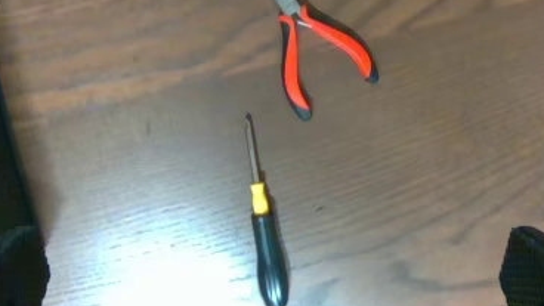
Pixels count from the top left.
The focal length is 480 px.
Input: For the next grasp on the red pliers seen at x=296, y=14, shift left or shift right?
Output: right
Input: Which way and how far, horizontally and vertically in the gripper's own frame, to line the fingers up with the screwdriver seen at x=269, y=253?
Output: left: 0.1 in, down: 7.7 in
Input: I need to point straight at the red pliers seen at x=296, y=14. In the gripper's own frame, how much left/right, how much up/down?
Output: right: 0.7 in, down: 1.1 in
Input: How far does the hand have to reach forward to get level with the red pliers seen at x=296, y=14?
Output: approx. 11.3 in
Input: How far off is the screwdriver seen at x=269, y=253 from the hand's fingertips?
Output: approx. 11.4 in
